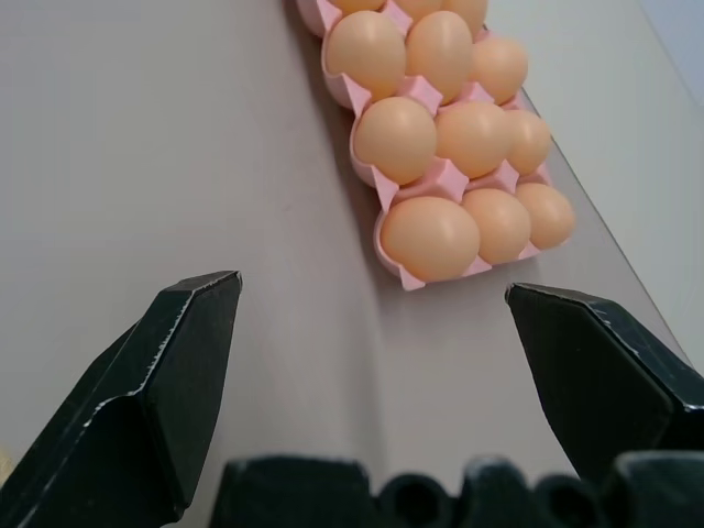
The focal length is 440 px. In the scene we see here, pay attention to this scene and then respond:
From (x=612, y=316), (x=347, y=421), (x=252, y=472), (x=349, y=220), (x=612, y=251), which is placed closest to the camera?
(x=252, y=472)

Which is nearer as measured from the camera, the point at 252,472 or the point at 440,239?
the point at 252,472

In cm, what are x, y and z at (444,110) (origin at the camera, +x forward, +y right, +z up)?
(23.0, 5.2, 8.1)

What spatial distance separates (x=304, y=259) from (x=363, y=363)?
5.5cm

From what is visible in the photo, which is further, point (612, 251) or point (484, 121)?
point (612, 251)

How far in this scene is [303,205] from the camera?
8.30 inches

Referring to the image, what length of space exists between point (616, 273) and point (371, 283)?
23.2 centimetres

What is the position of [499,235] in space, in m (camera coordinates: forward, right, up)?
(0.214, 0.075, 0.013)

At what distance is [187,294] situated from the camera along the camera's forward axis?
0.073 metres

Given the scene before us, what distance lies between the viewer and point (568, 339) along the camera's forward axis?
7.9 cm

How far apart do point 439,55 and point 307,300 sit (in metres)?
0.146

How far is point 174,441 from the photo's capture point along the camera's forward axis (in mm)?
64

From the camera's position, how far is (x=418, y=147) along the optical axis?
19.7cm

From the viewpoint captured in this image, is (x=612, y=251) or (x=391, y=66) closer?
(x=391, y=66)

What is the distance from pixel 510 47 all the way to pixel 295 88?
133mm

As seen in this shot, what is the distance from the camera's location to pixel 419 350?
21.8 centimetres

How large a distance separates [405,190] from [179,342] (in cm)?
16.2

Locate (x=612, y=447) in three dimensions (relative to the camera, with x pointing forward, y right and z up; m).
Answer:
(0.069, 0.043, -0.030)

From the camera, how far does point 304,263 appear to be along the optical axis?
0.657 ft

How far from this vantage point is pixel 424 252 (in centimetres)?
19.4

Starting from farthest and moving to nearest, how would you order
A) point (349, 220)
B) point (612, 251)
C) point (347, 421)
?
point (612, 251), point (349, 220), point (347, 421)

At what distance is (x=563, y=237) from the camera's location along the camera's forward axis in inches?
9.64

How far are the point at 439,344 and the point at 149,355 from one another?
18.2 cm
